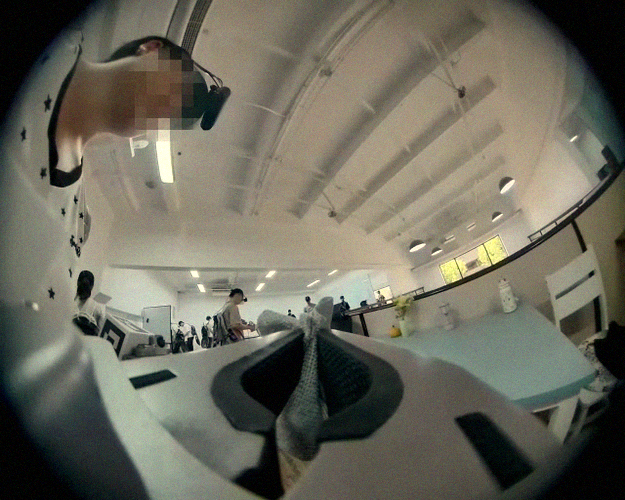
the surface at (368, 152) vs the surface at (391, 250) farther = surface at (391, 250)
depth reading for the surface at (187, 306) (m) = 4.89
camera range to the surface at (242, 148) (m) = 1.87
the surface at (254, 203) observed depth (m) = 2.72
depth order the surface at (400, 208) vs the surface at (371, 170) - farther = surface at (400, 208)
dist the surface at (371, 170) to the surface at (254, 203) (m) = 2.74
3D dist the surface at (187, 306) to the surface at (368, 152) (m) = 7.99
